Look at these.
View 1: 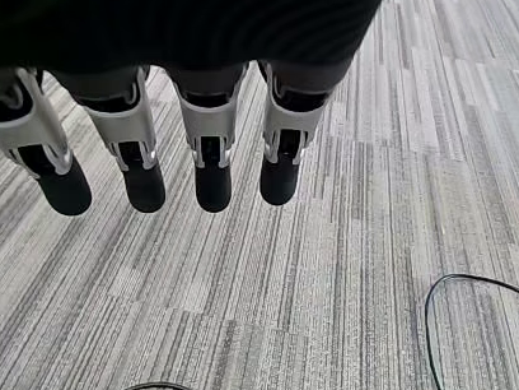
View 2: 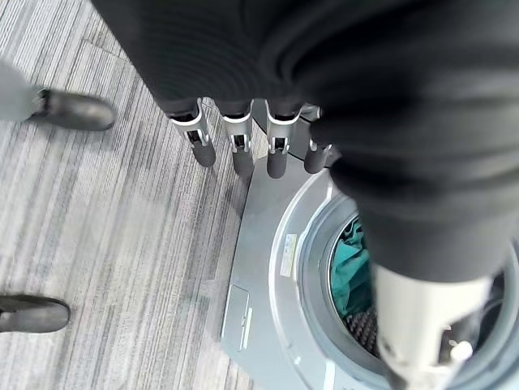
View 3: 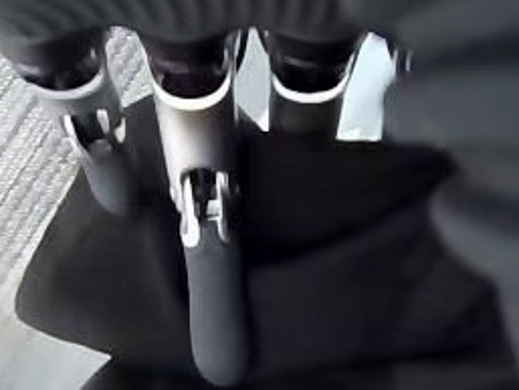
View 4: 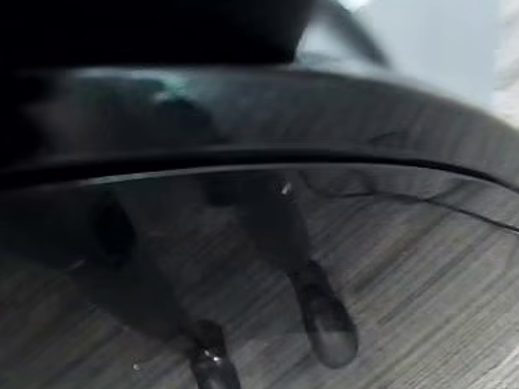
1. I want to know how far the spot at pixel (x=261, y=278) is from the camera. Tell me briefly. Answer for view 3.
Looks like 14.5 cm.
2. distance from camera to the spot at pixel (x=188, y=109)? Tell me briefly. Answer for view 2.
Close to 10.9 cm.
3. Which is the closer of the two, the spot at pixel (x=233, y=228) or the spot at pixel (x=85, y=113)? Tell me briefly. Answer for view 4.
Pretty sure it's the spot at pixel (x=85, y=113).
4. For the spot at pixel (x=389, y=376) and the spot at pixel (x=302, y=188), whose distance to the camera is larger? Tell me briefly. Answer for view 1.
The spot at pixel (x=302, y=188) lies farther out.
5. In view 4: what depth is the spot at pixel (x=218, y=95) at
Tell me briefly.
6.6 cm, roughly.
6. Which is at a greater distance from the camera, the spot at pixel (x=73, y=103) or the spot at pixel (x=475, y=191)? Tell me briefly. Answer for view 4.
The spot at pixel (x=475, y=191), I'd say.
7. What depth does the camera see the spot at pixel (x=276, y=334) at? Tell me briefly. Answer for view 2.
The spot at pixel (x=276, y=334) sits about 49.1 cm away.
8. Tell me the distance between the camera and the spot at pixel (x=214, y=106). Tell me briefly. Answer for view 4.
I'd say 6.7 cm.
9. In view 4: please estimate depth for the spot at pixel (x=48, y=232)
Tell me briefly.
Looks like 7.3 cm.
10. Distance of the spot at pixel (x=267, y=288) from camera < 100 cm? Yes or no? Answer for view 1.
yes
